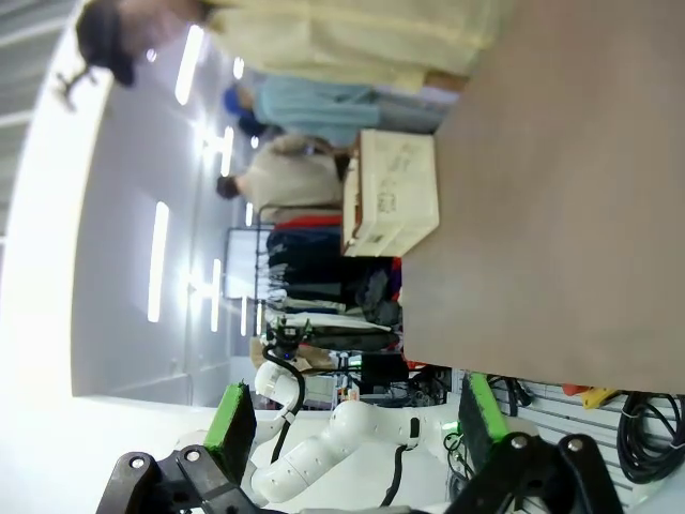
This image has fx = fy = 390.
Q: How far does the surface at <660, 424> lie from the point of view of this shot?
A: about 358 millimeters
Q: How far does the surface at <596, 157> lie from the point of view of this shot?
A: about 382 millimeters
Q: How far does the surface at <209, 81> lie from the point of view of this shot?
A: about 3717 millimeters
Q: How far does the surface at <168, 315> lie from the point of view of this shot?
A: about 2844 millimeters
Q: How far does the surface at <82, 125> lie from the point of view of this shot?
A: about 1825 millimeters
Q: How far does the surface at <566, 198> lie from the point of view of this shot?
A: about 448 millimeters
